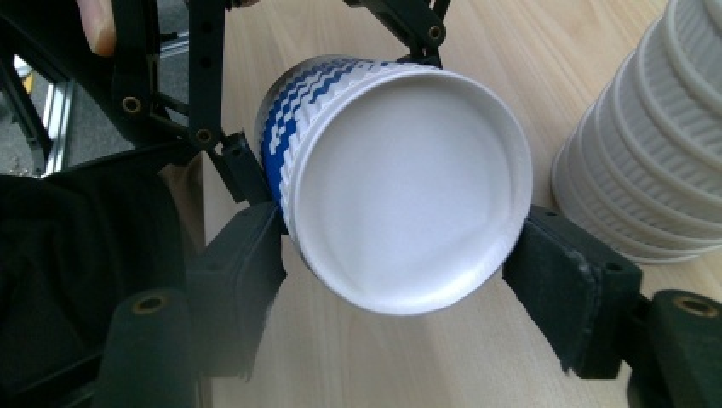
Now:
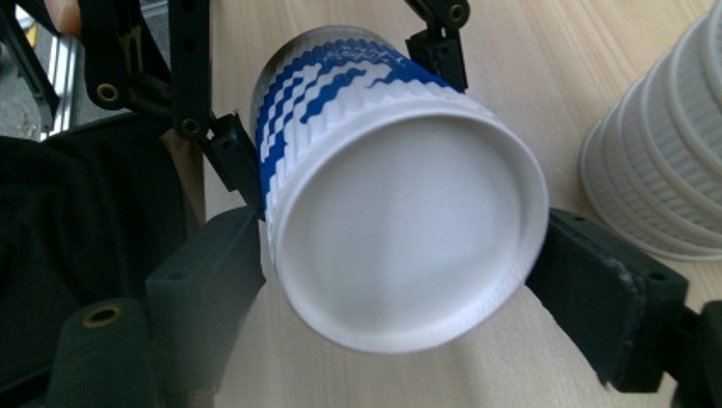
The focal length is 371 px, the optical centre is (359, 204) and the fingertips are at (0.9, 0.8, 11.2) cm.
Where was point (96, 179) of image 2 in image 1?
[95, 212]
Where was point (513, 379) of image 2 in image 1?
[502, 383]
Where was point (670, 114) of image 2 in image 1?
[616, 130]
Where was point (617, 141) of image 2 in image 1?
[579, 157]
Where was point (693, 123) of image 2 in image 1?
[636, 135]
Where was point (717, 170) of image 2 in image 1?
[659, 176]
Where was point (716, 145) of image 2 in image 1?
[655, 153]
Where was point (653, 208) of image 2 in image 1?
[615, 214]
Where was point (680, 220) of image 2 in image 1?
[639, 223]
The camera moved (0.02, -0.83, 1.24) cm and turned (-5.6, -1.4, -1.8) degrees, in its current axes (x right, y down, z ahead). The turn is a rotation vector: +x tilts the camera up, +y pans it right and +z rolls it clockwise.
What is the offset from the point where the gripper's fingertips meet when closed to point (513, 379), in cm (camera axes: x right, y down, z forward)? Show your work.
Match in image 1: (502, 383)
Lens distortion: small
Without the rotation = (502, 383) rotated by (5.6, 1.4, 1.8) degrees = (501, 346)
Parallax in y = 346 − 379 = -33 px
Pixels from centre = 346 − 204 = 142 px
Depth = (focal length × move down − pixels from centre × move ahead) / parallax = (371 × (-0.83) − 142 × 1.24) / (-33) = (-307.93 − 176.08) / (-33) = -484.01 / (-33) = 14.7 cm
Right of the camera = (x − centre x) × depth / focal length = (513 − 359) × 14.7 / 371 = 6.1 cm
Down from the camera = (y − centre y) × depth / focal length = (379 − 204) × 14.7 / 371 = 6.9 cm
From the fingertips = (right, down, depth) − fingertips = (6.1, 6.9, 14.7) − (0.9, 0.8, 11.2) = (5.2, 6.1, 3.5) cm
Between the fingers? no
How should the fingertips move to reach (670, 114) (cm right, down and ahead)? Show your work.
Match in image 1: (616, 130)
Lens distortion: small
Without the rotation = (616, 130) rotated by (5.6, 1.4, 1.8) degrees = (639, 98)
Parallax in x = 639 − 670 = -31 px
Pixels from centre = 639 − 359 = 280 px
Depth = (focal length × move right − pixels from centre × move ahead) / parallax = (371 × 0.02 − 280 × 1.24) / (-31) = (7.42 − 347.2) / (-31) = -339.78 / (-31) = 11.0 cm
Right of the camera = (x − centre x) × depth / focal length = (670 − 359) × 11.0 / 371 = 9.2 cm
Down from the camera = (y − centre y) × depth / focal length = (114 − 204) × 11.0 / 371 = -2.7 cm
From the fingertips = (right, down, depth) − fingertips = (9.2, -2.7, 11.0) − (0.9, 0.8, 11.2) = (8.3, -3.5, -0.2) cm
Between the fingers? no
